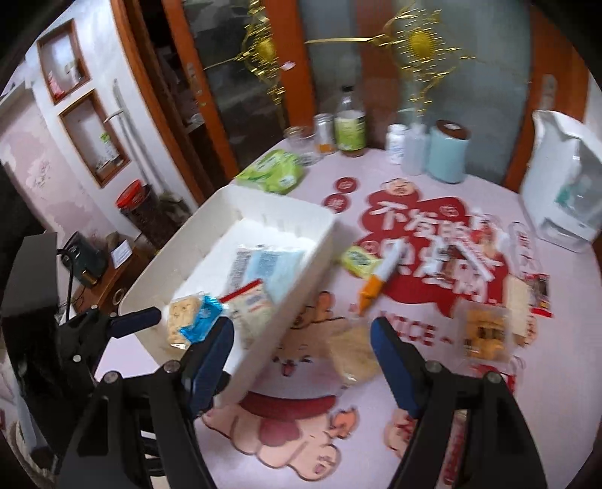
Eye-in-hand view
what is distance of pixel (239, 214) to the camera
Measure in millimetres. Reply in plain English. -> In this image, the depth of pixel (239, 214) is roughly 467mm.
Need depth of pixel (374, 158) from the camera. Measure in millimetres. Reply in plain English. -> The distance between the lens and pixel (374, 158) is 554mm.
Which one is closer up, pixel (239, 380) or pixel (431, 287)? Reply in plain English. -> Between pixel (431, 287) and pixel (239, 380), the nearer to the camera turns out to be pixel (239, 380).
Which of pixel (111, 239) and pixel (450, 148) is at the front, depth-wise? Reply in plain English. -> Comparing pixel (111, 239) and pixel (450, 148), the smaller distance from the camera belongs to pixel (450, 148).
